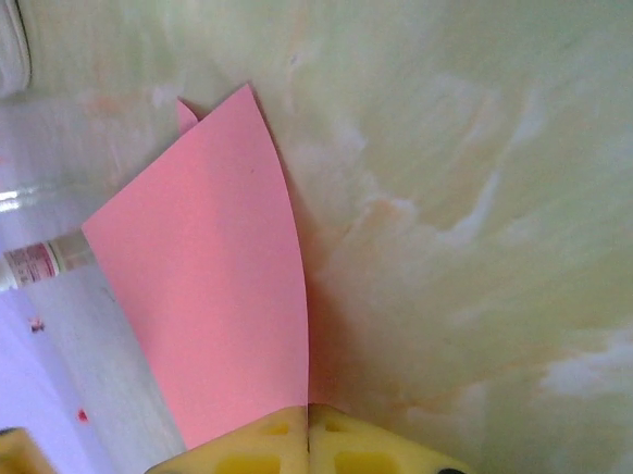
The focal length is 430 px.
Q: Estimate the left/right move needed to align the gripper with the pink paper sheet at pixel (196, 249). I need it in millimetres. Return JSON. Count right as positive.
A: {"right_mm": -31}
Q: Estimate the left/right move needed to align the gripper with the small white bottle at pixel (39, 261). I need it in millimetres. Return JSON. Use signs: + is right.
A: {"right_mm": -197}
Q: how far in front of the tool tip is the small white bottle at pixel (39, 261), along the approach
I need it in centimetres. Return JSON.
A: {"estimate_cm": 21.7}
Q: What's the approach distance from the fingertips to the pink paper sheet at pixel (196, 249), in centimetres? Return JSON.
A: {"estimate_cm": 4.0}
